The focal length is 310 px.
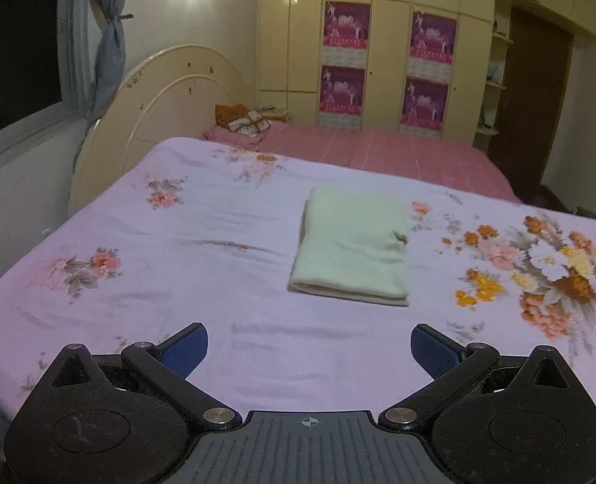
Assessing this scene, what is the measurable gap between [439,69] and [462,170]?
4.268 ft

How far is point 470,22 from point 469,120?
0.971 metres

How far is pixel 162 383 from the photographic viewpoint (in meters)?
0.074

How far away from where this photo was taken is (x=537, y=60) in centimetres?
214.8

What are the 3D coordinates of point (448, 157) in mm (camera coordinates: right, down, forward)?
(971, -559, 1805)

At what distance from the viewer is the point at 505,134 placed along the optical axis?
107.14 inches

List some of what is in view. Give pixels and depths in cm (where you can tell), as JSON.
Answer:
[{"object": "cream rounded headboard", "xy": [164, 102], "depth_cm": 143.0}, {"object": "curtained window", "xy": [20, 56]}, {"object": "pale cream garment", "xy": [353, 247], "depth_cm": 51.7}, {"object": "pink cover", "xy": [393, 151], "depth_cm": 179.2}, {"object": "lilac flowered bedsheet", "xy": [164, 279], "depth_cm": 46.6}]

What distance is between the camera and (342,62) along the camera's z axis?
241.9cm

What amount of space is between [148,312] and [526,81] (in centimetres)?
376.5

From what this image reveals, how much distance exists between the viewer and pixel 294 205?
67.5 cm

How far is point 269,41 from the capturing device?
241.9cm

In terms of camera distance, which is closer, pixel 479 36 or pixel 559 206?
pixel 479 36

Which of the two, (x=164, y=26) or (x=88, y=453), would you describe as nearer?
(x=88, y=453)

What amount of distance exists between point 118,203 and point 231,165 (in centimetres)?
31.6

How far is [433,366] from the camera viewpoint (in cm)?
10.9

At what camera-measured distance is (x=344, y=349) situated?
15.09 inches

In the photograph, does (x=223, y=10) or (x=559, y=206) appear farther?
(x=559, y=206)

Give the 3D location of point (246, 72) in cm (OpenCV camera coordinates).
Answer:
(-46.2, -148.1, 239.5)
